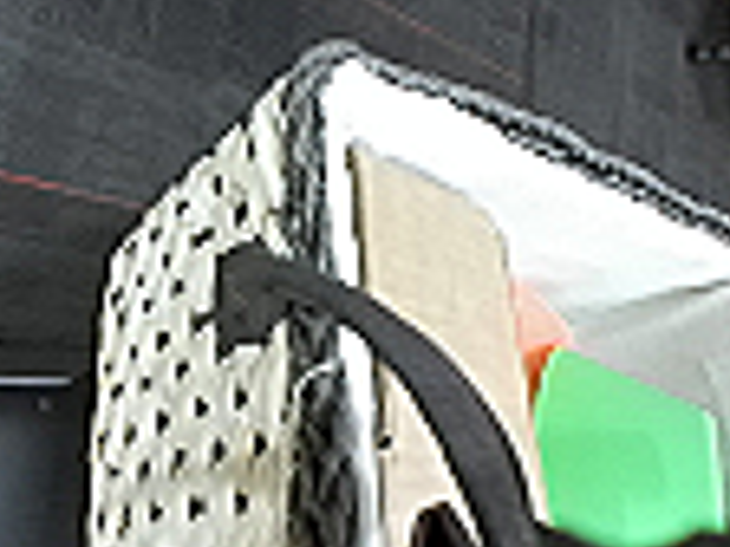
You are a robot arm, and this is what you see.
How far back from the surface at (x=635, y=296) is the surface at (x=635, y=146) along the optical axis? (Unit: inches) 39.9 inches
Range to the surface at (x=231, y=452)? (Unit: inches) 8.4 inches
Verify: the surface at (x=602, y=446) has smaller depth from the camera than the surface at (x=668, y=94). yep
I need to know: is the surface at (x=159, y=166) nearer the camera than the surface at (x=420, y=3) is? yep
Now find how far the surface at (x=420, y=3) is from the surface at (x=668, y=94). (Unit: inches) 33.3 inches
